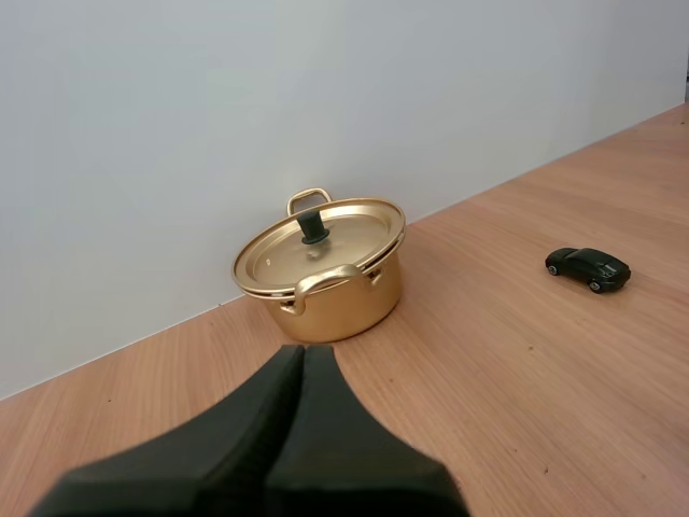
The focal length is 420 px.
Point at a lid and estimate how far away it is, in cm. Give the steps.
Position in the image: (334, 234)
Endpoints: (235, 263), (398, 208)
Apparent span = √((398 - 235)² + (263 - 208)²) = 172 px
Real span ≈ 16.6 cm
Distance = focal length × real span / apparent span = 420 × 16.6 / 172 = 40.5 cm
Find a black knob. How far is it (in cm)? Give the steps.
Position in the image: (309, 220)
Endpoints: (304, 214), (318, 241)
Apparent span = √((318 - 304)² + (241 - 214)²) = 30 px
Real span ≈ 2.7 cm
Distance = focal length × real span / apparent span = 420 × 2.7 / 30 = 37.8 cm
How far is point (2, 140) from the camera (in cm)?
36.9
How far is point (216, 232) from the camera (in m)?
0.466
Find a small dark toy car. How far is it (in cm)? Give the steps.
Position in the image: (596, 268)
Endpoints: (552, 253), (623, 282)
Apparent span = √((623 - 552)² + (282 - 253)²) = 77 px
Real span ≈ 6.3 cm
Distance = focal length × real span / apparent span = 420 × 6.3 / 77 = 34.4 cm
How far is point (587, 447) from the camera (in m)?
0.229
